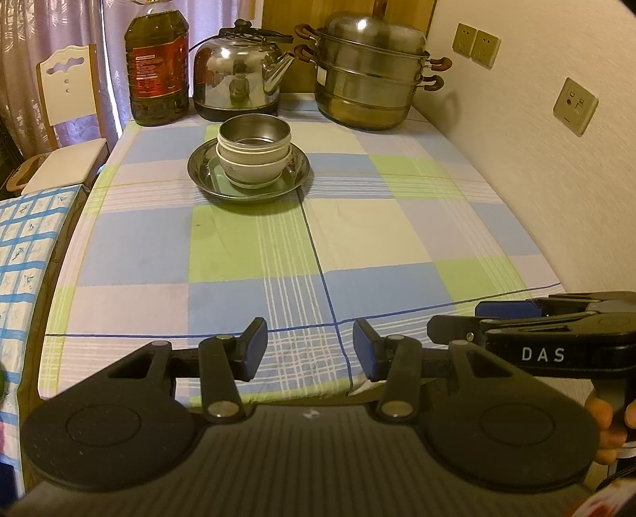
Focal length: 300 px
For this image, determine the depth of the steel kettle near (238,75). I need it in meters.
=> It's roughly 0.571 m from the lens.
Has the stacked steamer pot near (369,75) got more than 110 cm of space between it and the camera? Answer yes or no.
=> No.
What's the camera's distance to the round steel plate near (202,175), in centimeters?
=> Roughly 46.9 cm.
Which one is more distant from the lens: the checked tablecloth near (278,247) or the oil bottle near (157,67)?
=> It would be the oil bottle.
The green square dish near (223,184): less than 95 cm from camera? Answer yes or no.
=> Yes.
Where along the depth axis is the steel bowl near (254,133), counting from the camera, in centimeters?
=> 47.4 cm, roughly.
